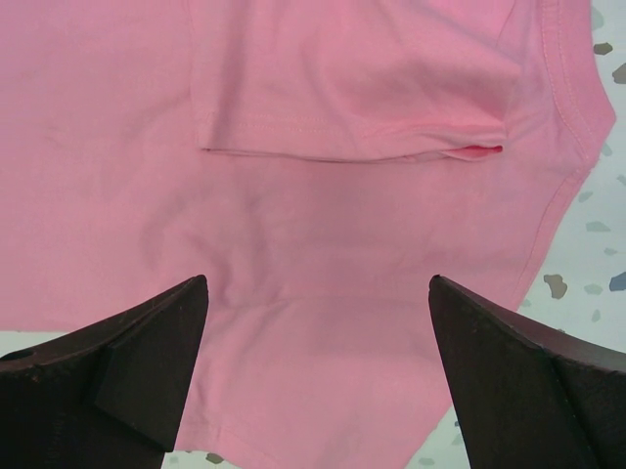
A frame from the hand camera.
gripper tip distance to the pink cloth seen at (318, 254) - 10 centimeters
